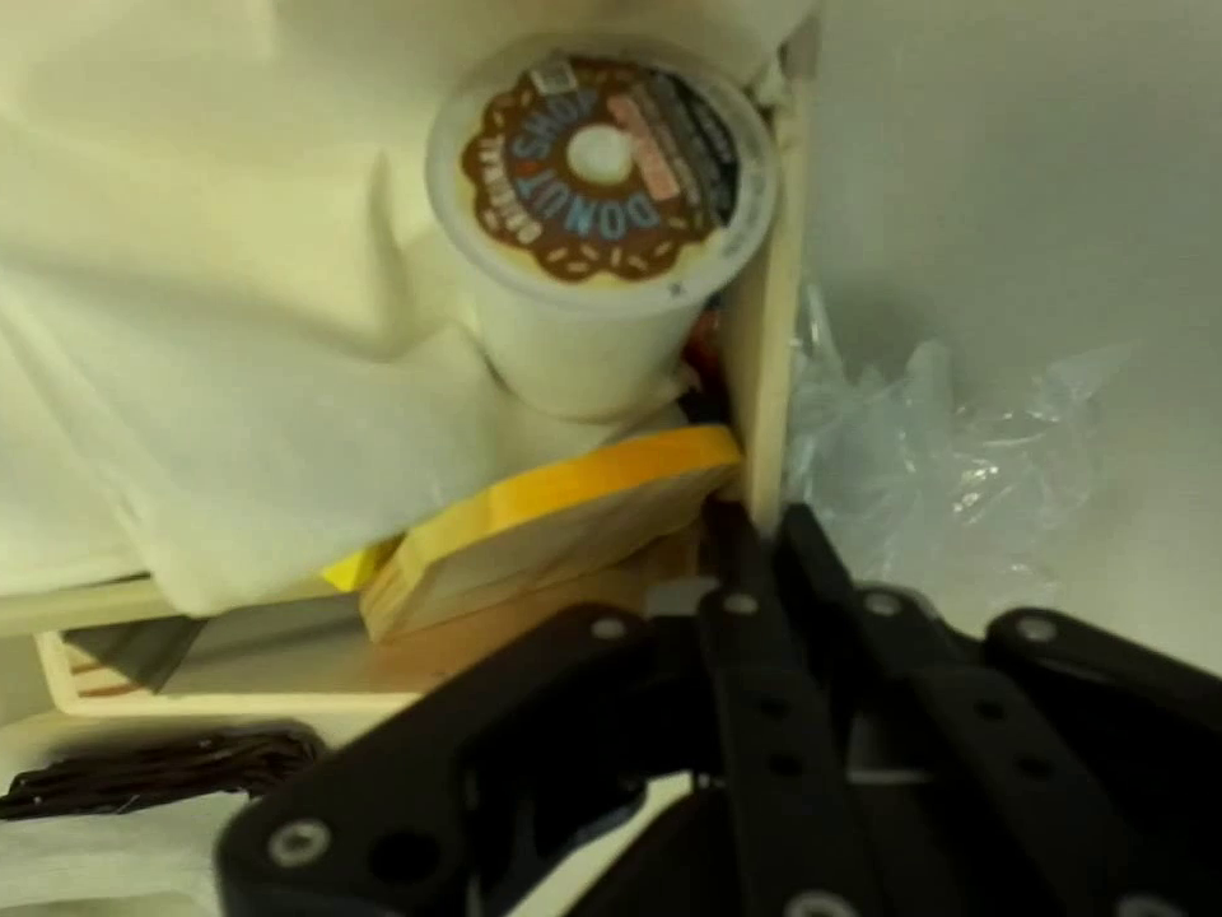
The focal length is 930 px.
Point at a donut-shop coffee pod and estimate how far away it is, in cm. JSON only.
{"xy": [597, 154], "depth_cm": 14.5}
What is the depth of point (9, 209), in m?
0.168
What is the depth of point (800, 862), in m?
0.073
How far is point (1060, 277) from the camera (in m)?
0.294
